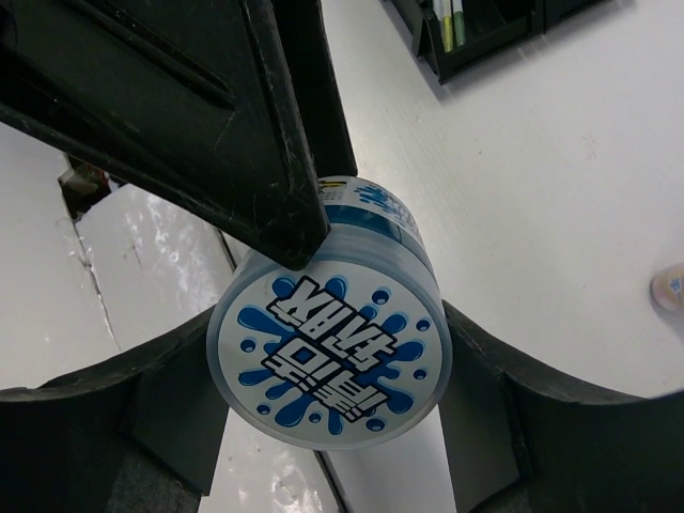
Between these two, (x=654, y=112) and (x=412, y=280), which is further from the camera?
(x=654, y=112)

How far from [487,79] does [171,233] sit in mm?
385

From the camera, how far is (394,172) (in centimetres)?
45.1

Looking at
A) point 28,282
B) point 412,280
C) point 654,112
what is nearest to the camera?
point 412,280

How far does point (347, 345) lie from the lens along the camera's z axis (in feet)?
0.340

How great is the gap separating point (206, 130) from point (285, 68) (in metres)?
0.019

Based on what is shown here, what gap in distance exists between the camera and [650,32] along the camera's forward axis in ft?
1.484

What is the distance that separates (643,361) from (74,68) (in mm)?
488

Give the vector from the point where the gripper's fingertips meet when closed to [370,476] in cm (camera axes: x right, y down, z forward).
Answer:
(2.4, 19.8, 25.8)

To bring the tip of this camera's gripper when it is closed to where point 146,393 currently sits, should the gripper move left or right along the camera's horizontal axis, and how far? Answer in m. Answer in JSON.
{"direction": "left", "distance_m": 0.027}

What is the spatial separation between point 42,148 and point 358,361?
0.551m

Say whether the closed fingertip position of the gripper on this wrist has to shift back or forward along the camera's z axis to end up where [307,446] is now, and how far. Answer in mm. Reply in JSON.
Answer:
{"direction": "back", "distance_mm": 31}

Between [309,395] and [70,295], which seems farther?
[70,295]

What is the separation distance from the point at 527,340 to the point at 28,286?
0.543 metres

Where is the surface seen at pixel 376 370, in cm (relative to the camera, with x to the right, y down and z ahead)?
(0.6, 3.0, 10.6)

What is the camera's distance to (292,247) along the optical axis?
9.0cm

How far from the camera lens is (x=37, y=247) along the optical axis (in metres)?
0.472

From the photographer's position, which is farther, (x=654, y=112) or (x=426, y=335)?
(x=654, y=112)

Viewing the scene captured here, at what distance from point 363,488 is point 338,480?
0.086ft

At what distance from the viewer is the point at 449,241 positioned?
0.435 m

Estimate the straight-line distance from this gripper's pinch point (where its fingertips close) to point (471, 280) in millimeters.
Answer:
306

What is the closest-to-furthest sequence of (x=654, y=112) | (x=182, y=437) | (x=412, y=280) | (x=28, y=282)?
(x=182, y=437) → (x=412, y=280) → (x=654, y=112) → (x=28, y=282)

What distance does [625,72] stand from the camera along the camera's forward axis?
0.448 m

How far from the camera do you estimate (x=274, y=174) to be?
84 mm

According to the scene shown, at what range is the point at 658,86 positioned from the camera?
1.452 ft

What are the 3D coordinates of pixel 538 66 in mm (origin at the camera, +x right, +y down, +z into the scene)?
(205, -205, 456)

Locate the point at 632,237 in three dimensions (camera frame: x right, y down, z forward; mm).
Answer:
(285, -16, 421)
